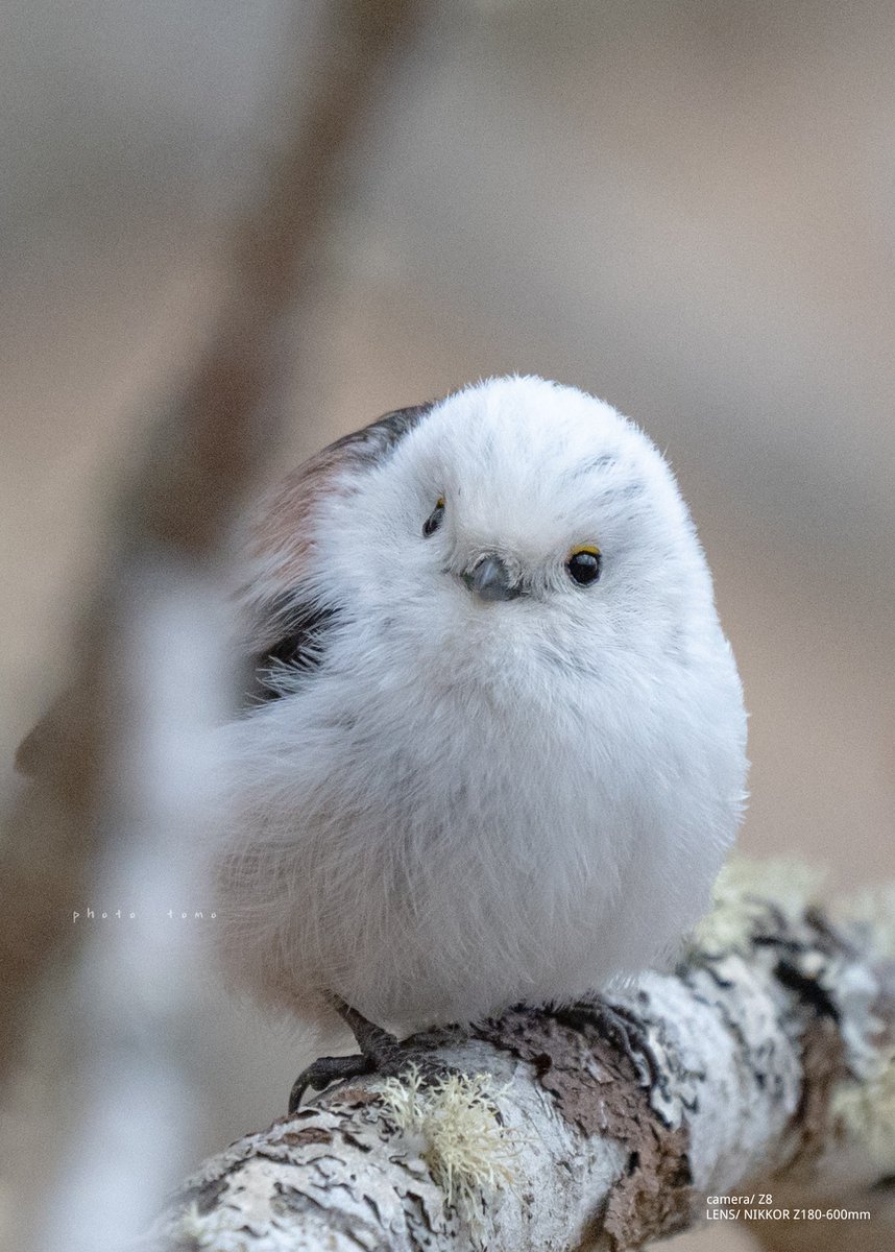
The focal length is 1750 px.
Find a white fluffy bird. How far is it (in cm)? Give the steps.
Location: (476, 718)
Edge pixels: (411, 1028), (546, 382)
Apparent span = sqrt((546 - 411)^2 + (1028 - 382)^2) = 660 px
Physical span ≈ 6.4 cm
Depth = focal length * physical span / apparent span = 1750 * 6.4 / 660 = 17.0 cm
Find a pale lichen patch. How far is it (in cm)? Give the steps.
Location: (455, 1134)
Edge pixels: (407, 1070), (496, 1190)
Apparent span = sqrt((496 - 407)^2 + (1190 - 1070)^2) = 149 px
Physical span ≈ 1.3 cm
Depth = focal length * physical span / apparent span = 1750 * 1.3 / 149 = 15.3 cm
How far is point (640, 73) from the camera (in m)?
0.202
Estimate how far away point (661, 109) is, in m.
0.207
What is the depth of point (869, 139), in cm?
21.3
